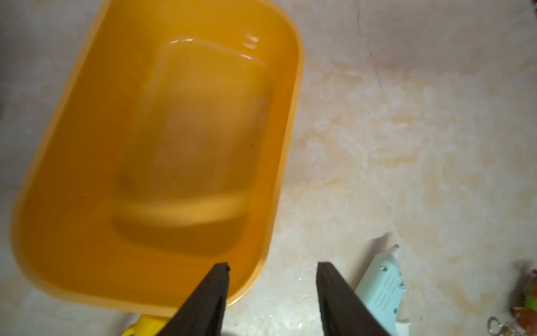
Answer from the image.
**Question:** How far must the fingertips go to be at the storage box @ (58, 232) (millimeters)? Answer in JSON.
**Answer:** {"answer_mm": 162}

